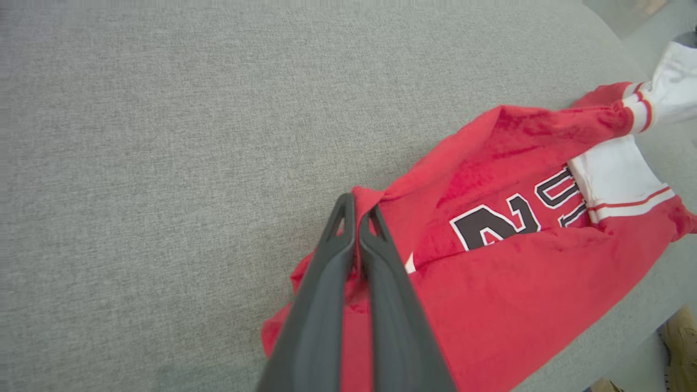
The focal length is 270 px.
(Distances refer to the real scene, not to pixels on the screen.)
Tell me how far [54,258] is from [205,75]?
0.14 m

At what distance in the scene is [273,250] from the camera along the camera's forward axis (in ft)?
0.52

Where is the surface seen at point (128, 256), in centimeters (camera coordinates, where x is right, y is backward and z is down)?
(-11.9, -13.8, 3.8)

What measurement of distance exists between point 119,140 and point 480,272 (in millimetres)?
250

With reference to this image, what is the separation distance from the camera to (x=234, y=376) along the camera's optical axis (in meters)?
0.14

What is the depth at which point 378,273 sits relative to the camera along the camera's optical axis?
7.1cm

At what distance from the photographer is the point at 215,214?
15.5 centimetres

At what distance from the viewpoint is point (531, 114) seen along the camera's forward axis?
0.559ft

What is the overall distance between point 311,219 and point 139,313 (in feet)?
0.34

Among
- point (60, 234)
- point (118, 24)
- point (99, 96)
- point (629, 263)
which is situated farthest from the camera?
point (629, 263)

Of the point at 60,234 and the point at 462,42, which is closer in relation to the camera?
the point at 60,234

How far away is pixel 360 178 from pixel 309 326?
0.14 metres

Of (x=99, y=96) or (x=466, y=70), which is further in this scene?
(x=466, y=70)

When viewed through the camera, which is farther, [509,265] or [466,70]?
[466,70]

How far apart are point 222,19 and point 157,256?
18.3 cm

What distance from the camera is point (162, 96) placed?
0.17 metres

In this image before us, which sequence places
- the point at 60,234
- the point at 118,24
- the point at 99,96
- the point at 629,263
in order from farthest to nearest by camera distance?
the point at 629,263, the point at 118,24, the point at 99,96, the point at 60,234

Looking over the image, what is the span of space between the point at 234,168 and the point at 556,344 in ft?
0.84

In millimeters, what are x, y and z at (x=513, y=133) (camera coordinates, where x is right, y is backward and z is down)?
(116, -183, -37)

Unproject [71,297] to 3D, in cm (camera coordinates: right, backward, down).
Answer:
(-14.1, -12.6, 5.7)

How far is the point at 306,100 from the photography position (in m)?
0.20

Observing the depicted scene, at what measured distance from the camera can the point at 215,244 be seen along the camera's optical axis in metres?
0.15

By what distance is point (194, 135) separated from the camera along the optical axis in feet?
0.55
